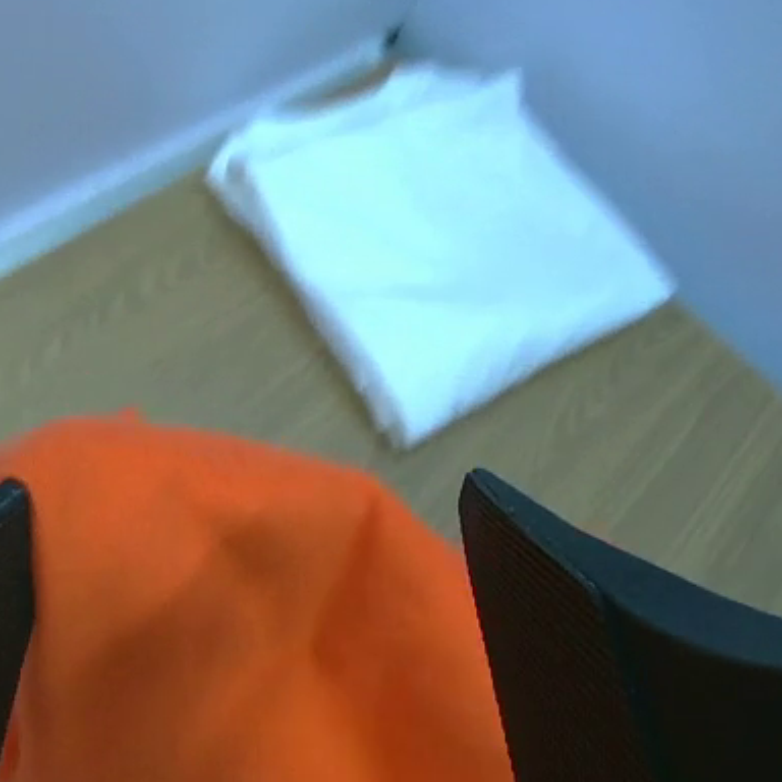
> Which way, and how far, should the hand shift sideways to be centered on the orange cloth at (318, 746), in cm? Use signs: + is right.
2.0
